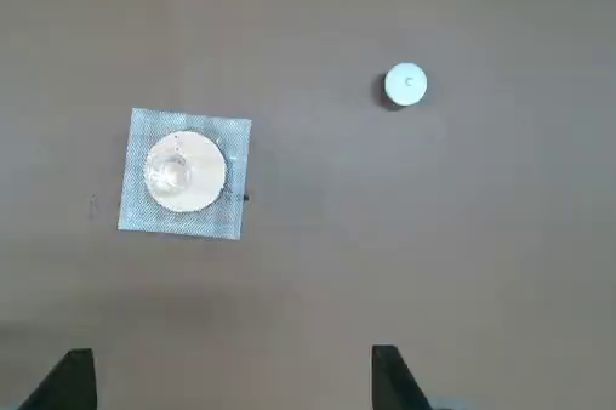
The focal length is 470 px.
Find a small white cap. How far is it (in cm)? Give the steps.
Location: (405, 85)
Edge pixels: (390, 68), (421, 99)
Apparent span = √((421 - 390)² + (99 - 68)²) = 44 px
True span ≈ 5.5 cm
Depth = focal length × true span / apparent span = 470 × 5.5 / 44 = 58.8 cm
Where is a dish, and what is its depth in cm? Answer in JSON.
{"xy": [184, 172], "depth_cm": 47.9}
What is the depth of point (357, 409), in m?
0.616
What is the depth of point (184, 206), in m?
0.482
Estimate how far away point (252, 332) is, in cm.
61.6
